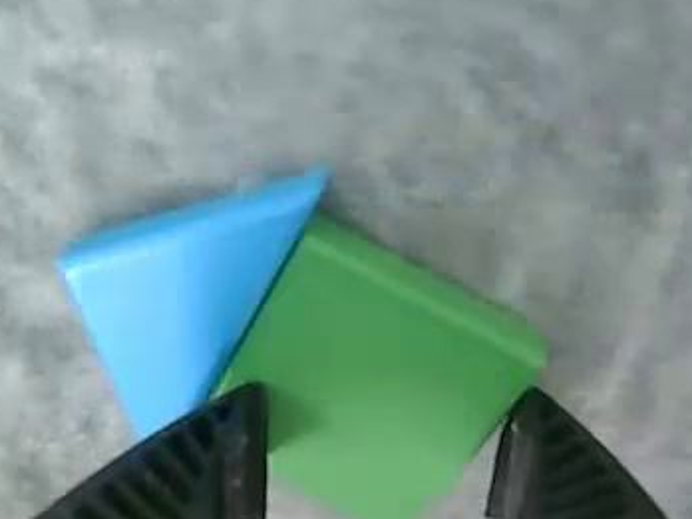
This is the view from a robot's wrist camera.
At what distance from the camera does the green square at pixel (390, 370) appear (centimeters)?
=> The distance between the lens and the green square at pixel (390, 370) is 11.4 cm.
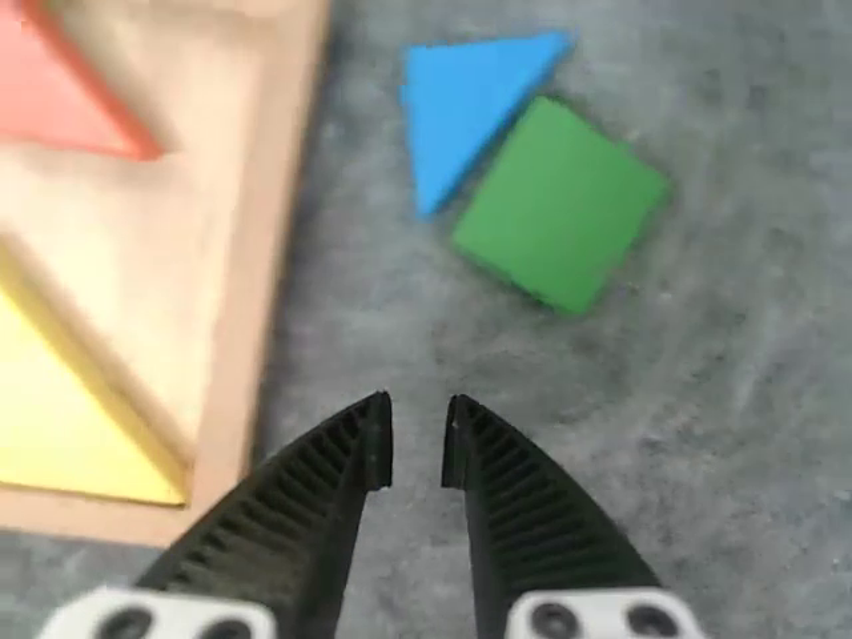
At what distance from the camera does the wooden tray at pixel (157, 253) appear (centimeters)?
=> The distance between the lens and the wooden tray at pixel (157, 253) is 12.9 cm.
